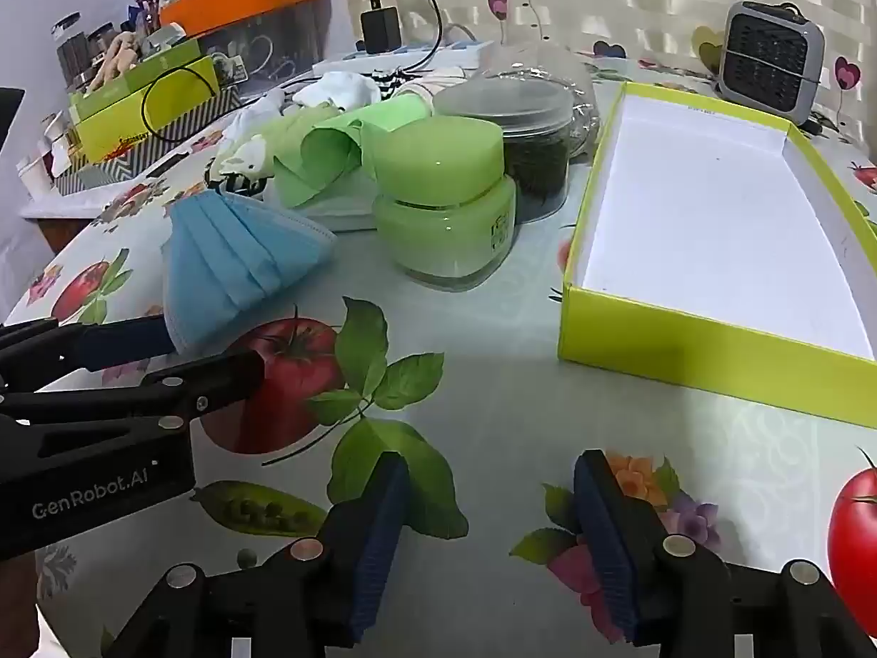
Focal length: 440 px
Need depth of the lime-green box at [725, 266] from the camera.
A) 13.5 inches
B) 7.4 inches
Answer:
B
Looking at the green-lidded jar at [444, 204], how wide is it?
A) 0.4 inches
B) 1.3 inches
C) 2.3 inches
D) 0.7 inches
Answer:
C
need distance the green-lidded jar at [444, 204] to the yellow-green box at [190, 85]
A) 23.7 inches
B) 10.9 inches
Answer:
A
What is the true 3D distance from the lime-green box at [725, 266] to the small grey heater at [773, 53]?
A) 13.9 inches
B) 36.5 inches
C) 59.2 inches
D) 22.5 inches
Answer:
A
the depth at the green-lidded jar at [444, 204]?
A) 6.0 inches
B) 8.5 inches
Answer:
A
